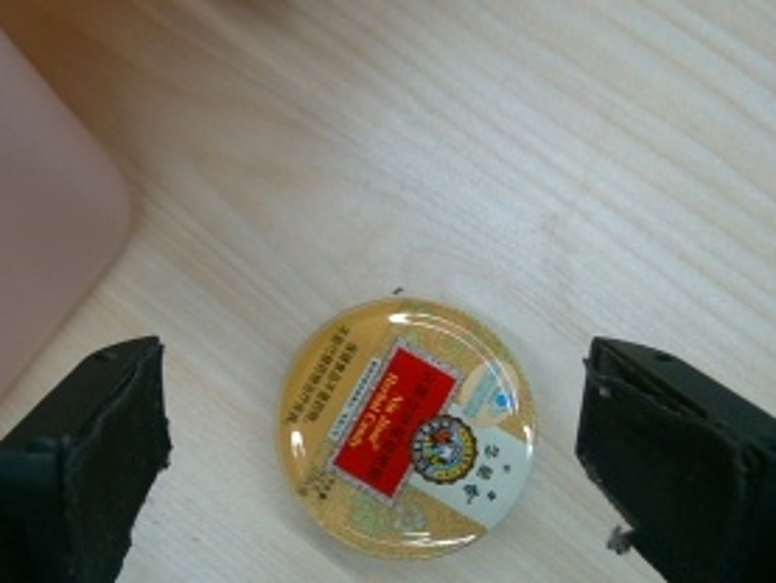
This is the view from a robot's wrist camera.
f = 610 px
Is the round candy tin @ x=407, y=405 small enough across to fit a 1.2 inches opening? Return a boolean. False
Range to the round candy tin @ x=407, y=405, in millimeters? 162 millimeters
